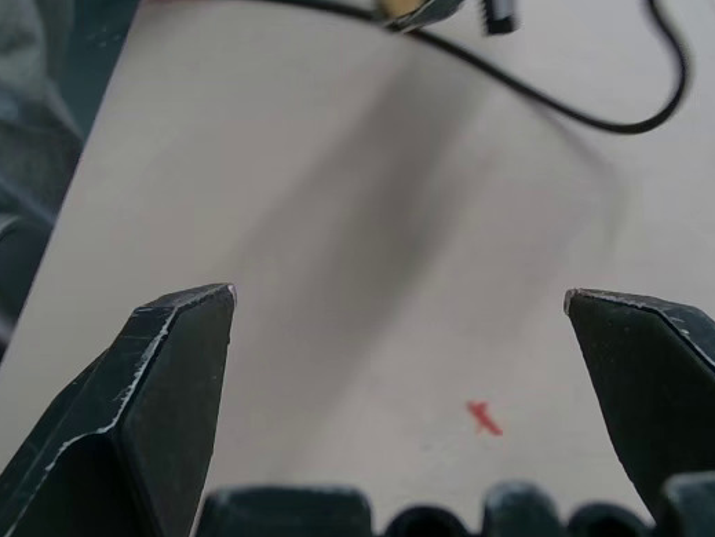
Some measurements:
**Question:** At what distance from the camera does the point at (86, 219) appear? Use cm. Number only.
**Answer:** 21.0

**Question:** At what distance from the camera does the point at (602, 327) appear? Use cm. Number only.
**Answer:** 9.0

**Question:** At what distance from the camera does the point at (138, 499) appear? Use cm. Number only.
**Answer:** 6.1

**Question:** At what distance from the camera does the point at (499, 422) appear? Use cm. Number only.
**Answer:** 19.0

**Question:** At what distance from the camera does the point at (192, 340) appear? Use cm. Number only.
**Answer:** 7.9

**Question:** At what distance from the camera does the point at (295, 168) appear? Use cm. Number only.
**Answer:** 24.1

